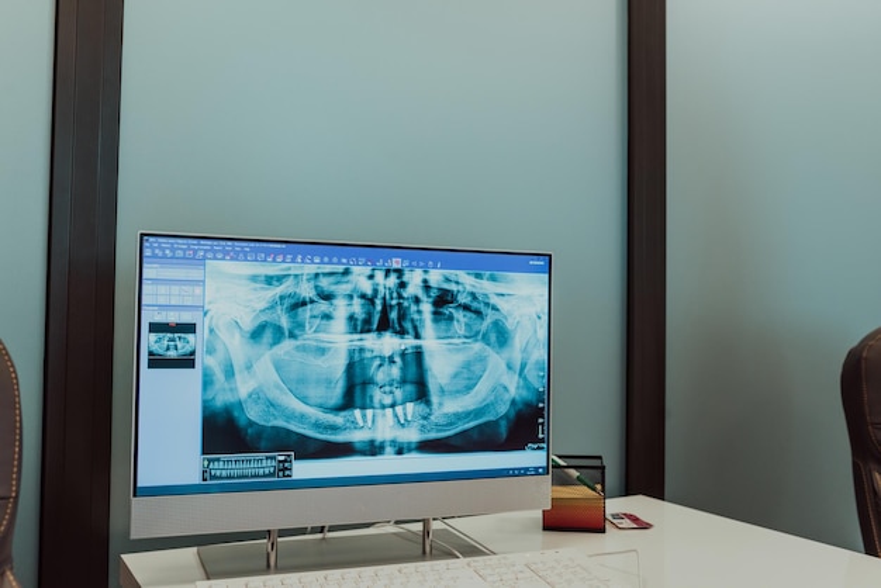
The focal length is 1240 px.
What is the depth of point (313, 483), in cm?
153.9
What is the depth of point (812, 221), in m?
2.19
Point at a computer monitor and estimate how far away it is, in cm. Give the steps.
Location: (334, 384)
Edges: (134, 390), (548, 376)
Apparent size = √((548 − 134)² + (390 − 376)²) = 414 px
Physical size ≈ 51.9 cm
Distance from the camera = focal length × physical size / apparent size = 1240 × 51.9 / 414 = 155.4 cm
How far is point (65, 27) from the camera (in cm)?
161.9
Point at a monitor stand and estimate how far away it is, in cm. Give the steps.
Location: (335, 550)
Edges: (200, 559), (484, 547)
Apparent size = √((484 − 200)² + (559 − 547)²) = 284 px
Physical size ≈ 36.8 cm
Distance from the camera = focal length × physical size / apparent size = 1240 × 36.8 / 284 = 160.7 cm
